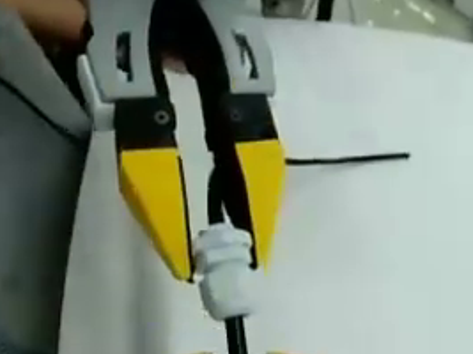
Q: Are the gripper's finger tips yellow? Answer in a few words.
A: Yes, they're yellow
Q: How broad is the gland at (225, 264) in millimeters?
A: 19 mm
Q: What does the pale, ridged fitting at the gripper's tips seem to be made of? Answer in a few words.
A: Plastic, by the look of it
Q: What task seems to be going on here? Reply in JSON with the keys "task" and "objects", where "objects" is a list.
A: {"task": "handling a cable fitting, perhaps to fit it onto a cable", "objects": ["white cable fitting", "black cable"]}
